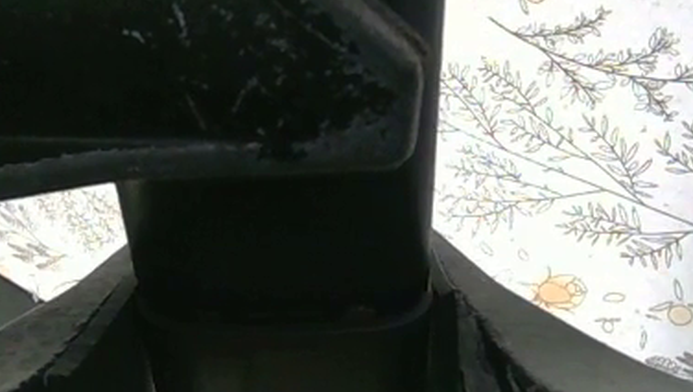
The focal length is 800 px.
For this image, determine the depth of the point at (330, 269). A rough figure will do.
4 inches
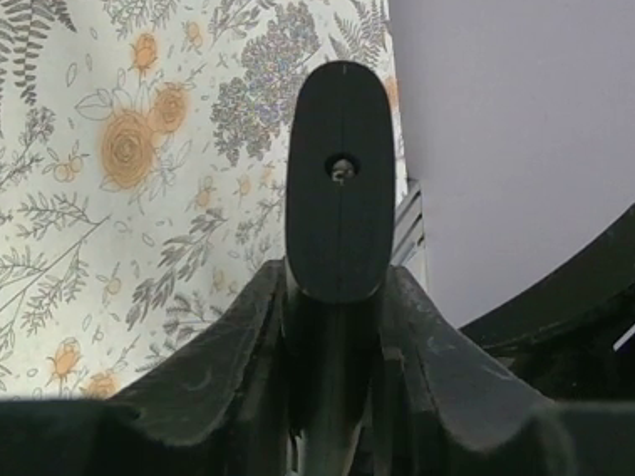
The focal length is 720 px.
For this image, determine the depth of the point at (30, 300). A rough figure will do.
14 inches
